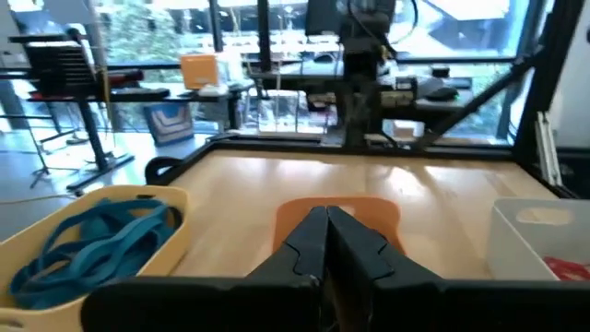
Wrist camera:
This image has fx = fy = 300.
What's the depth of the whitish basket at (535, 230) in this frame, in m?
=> 0.355 m
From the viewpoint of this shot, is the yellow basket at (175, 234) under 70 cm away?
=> yes
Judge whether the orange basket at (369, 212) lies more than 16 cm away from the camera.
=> yes
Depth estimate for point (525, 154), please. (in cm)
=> 62.9 cm
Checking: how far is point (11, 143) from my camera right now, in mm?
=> 3477 mm
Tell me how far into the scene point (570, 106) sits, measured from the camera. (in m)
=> 2.786 m
